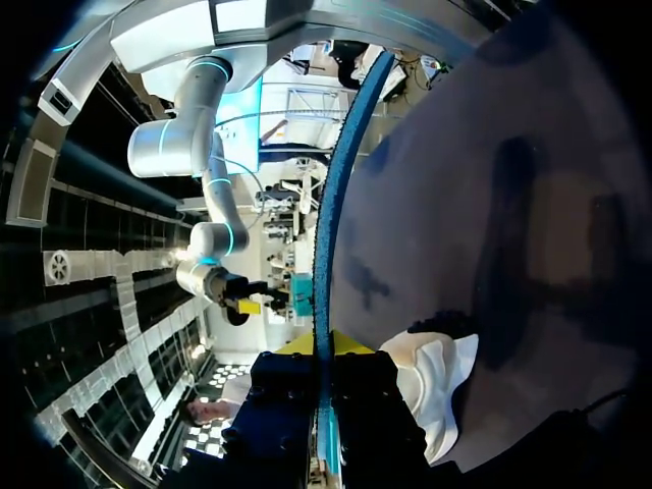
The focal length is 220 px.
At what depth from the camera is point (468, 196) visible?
0.739 feet

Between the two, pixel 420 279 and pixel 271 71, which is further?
pixel 271 71

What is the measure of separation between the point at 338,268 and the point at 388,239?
40.5cm

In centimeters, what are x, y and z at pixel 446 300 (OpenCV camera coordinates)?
(17.6, 7.3, 27.0)

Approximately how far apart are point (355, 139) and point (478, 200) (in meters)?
0.226

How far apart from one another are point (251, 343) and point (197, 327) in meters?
2.196

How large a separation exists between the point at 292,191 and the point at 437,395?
404.9 cm

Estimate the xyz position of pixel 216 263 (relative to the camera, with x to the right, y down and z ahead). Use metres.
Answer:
(-0.290, 0.037, 0.527)

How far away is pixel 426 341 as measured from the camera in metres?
0.209

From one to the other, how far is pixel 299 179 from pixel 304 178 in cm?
28.0

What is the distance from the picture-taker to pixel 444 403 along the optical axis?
0.664 ft

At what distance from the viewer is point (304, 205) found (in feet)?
13.510

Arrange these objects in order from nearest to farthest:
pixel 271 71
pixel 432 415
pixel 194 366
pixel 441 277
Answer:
pixel 432 415 → pixel 441 277 → pixel 271 71 → pixel 194 366

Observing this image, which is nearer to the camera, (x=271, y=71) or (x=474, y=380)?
(x=474, y=380)

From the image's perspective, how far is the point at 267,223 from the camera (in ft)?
20.505

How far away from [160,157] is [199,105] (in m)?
0.127

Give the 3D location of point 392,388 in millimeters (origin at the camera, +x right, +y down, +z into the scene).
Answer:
(26, 53, 67)

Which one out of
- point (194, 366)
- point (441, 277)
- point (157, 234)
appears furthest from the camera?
point (194, 366)

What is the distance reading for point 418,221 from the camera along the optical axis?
34.1 cm

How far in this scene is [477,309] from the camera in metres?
0.211

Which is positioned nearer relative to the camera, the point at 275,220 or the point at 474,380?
the point at 474,380

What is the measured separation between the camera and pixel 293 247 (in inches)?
177.18

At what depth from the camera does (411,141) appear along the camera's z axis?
0.335 meters
